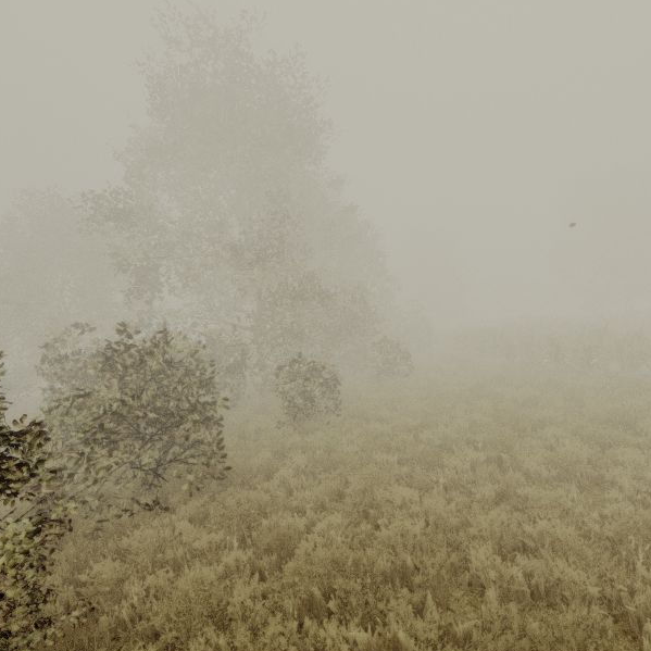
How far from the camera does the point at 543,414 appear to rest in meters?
8.86

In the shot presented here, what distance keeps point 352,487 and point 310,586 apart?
2.51 m

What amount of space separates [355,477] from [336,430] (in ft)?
12.9

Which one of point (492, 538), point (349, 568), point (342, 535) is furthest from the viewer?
point (342, 535)

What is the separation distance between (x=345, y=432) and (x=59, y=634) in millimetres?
7554

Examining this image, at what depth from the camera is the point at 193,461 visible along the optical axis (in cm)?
709

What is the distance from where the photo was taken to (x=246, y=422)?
1280 cm

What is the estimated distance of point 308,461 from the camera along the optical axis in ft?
27.1

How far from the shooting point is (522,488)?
5639 millimetres

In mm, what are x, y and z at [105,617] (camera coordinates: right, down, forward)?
(-2635, 3504, 4225)

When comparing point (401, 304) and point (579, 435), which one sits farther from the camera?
point (401, 304)

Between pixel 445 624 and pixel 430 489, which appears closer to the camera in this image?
pixel 445 624

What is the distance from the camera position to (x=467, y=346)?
80.8 ft

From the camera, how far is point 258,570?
4849 millimetres

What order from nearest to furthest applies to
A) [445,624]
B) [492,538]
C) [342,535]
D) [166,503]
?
[445,624]
[492,538]
[342,535]
[166,503]

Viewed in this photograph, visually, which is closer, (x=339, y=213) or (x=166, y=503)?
(x=166, y=503)

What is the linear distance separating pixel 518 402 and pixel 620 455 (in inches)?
182

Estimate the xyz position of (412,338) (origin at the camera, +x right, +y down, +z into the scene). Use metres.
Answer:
(7.08, 1.05, 28.43)

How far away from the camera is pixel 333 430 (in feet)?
34.4

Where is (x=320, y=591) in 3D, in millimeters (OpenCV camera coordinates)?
(-66, 3170, 4211)

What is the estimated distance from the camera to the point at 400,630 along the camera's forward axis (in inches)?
132

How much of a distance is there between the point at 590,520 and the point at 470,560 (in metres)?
1.75
